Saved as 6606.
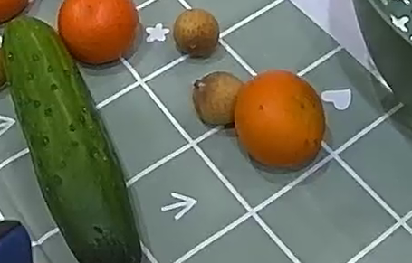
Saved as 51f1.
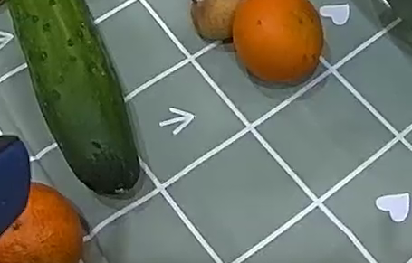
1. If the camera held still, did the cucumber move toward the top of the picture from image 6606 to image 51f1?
yes
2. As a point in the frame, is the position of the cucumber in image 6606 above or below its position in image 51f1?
below
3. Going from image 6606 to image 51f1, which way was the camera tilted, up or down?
down
